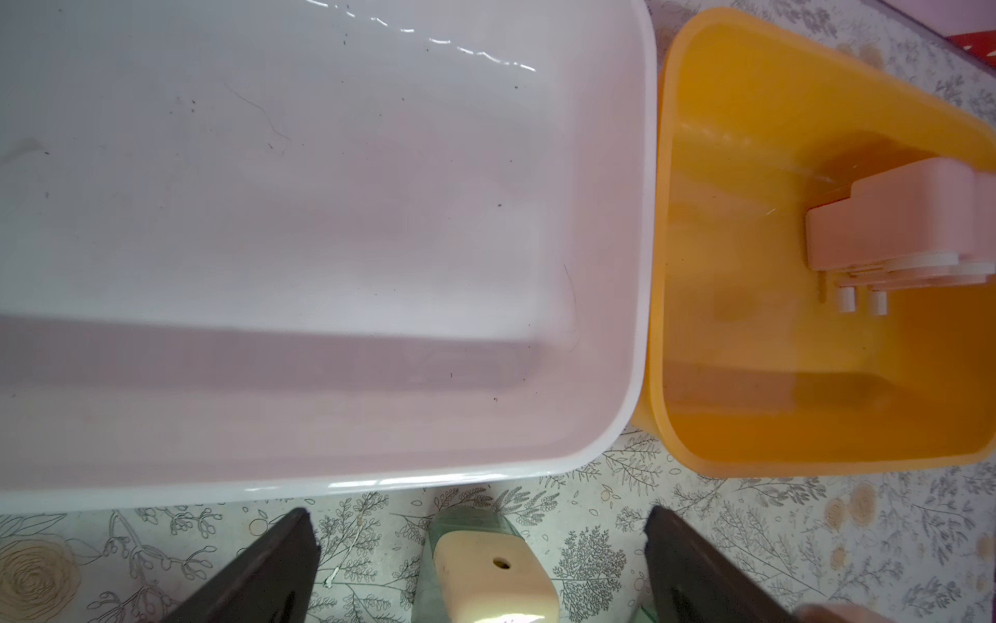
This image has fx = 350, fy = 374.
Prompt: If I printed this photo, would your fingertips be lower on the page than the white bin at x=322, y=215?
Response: yes

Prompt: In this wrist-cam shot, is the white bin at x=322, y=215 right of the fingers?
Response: no

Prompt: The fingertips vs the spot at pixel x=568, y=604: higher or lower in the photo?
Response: higher

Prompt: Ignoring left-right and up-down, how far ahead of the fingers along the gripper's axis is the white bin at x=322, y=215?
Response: 142 mm

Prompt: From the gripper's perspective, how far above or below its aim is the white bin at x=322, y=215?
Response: 49 mm up

